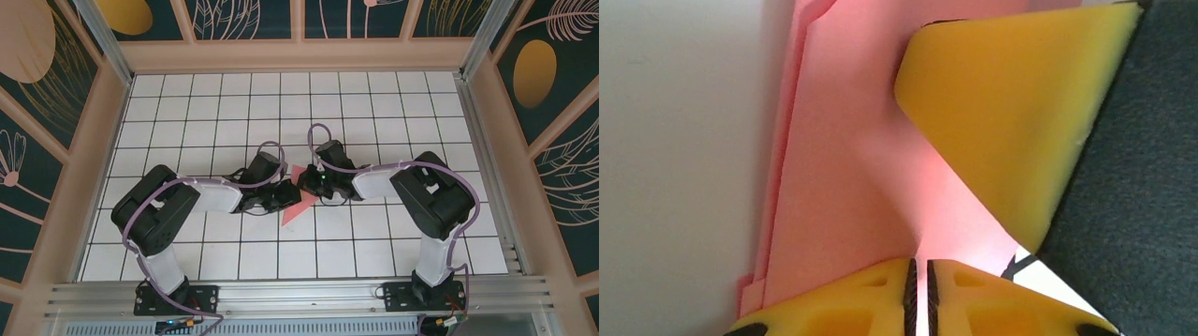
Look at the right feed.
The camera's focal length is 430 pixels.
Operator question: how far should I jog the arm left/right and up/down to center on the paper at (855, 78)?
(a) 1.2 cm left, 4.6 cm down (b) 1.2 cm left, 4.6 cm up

b

